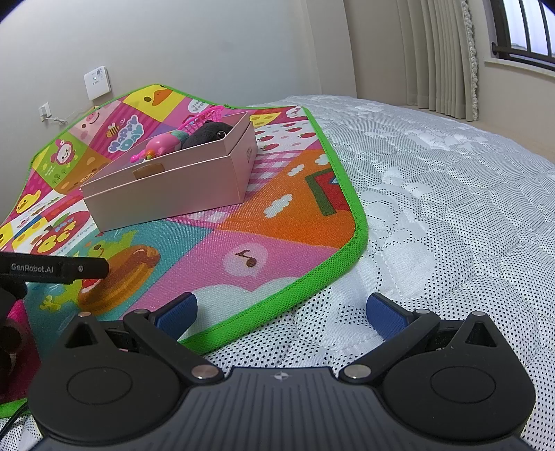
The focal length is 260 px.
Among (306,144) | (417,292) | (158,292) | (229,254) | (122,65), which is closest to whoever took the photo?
(417,292)

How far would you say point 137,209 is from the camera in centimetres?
25.7

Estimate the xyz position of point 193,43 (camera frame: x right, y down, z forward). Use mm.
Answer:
(-446, -962, 996)

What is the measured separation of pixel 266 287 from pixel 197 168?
142mm

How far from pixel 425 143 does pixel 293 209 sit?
0.907ft

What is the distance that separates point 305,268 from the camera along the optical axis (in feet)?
0.536

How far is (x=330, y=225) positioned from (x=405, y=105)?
1.638 metres

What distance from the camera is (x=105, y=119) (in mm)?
681

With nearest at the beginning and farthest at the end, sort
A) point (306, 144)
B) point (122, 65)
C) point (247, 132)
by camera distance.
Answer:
point (247, 132) < point (306, 144) < point (122, 65)

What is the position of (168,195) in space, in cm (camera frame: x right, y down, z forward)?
(-11.8, -4.0, 25.0)

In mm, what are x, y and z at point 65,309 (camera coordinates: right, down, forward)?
(-190, 67, 160)

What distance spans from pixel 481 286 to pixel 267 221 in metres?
0.170

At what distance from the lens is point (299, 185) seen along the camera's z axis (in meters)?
0.259

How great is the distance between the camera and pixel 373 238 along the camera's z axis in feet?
0.596

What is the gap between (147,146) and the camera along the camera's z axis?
28.5 centimetres

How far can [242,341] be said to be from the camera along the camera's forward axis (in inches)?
5.20

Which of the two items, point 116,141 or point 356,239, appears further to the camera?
point 116,141

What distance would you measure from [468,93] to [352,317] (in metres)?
1.492

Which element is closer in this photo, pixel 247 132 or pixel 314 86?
pixel 247 132

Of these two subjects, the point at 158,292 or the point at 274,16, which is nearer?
the point at 158,292

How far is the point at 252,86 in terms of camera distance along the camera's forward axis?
1.198m

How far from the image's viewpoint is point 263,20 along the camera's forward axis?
3.332ft

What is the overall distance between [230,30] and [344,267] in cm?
139.2
